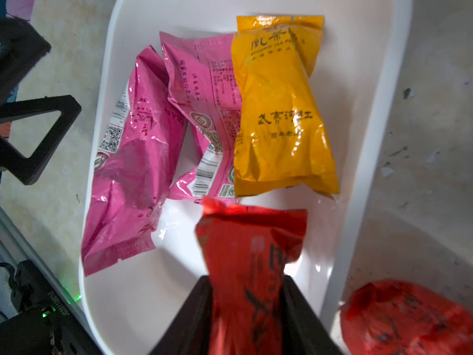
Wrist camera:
### I need the approach-axis distance from the fingertips to the yellow sachet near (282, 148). Round it.
3 centimetres

### I need to line up with the yellow sachet. How far sideways? Round it.
2 centimetres to the right

